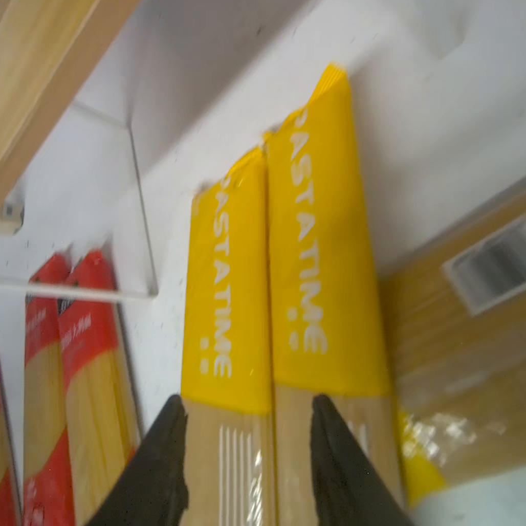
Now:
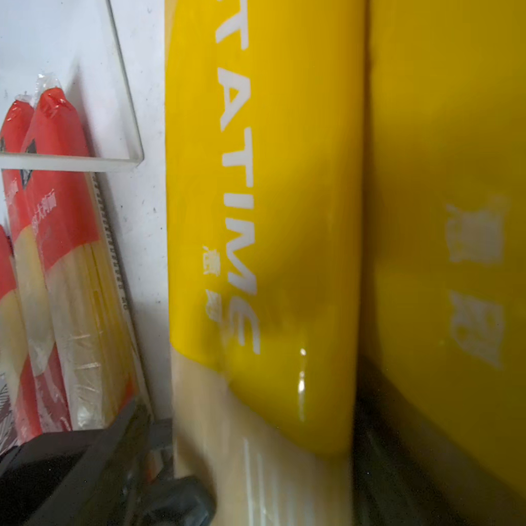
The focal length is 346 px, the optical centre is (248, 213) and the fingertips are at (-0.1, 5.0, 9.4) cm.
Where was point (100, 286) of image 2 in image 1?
[118, 379]
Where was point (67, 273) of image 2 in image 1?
[92, 372]
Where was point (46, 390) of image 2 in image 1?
[41, 488]
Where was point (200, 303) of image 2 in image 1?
[197, 366]
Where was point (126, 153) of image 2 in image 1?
[145, 290]
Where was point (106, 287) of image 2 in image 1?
[121, 380]
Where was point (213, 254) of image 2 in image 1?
[206, 339]
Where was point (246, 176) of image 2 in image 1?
[227, 302]
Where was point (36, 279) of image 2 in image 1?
[49, 387]
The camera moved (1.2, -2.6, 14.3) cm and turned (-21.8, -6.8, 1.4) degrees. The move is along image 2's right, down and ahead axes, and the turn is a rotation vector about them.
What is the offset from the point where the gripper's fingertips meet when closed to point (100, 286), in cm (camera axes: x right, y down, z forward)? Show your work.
In image 1: (118, 379)
Lens distortion: small
Without the rotation = (118, 379) rotated by (21.8, 6.8, -1.4) degrees = (175, 235)
Parallax in x = 175 - 100 = 75 px
Pixels from centre = 175 - 248 = -73 px
Depth = (focal length * move right - pixels from centre * move ahead) / parallax = (346 * 1.2 - (-73) * 14.3) / 75 = (415.2 - (-1043.9)) / 75 = 1459.1 / 75 = 19.5 cm
Right of the camera: about -8.4 cm
Down from the camera: about 3.9 cm
Offset = (right, down, depth) - fingertips = (-8.4, 3.9, 19.5) - (-0.1, 5.0, 9.4) = (-8.3, -1.1, 10.1) cm
Would the fingertips close on that exact spot? no
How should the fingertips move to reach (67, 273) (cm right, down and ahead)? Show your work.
In image 1: (92, 372)
Lens distortion: small
Without the rotation = (92, 372) rotated by (21.8, 6.8, -1.4) degrees = (153, 230)
Parallax in x = 153 - 67 = 86 px
Pixels from centre = 153 - 248 = -95 px
Depth = (focal length * move right - pixels from centre * move ahead) / parallax = (346 * 1.2 - (-95) * 14.3) / 86 = (415.2 - (-1358.5)) / 86 = 1773.7 / 86 = 20.6 cm
Right of the camera: about -10.7 cm
Down from the camera: about 3.3 cm
Offset = (right, down, depth) - fingertips = (-10.7, 3.3, 20.6) - (-0.1, 5.0, 9.4) = (-10.6, -1.7, 11.2) cm
Would the fingertips close on that exact spot? no
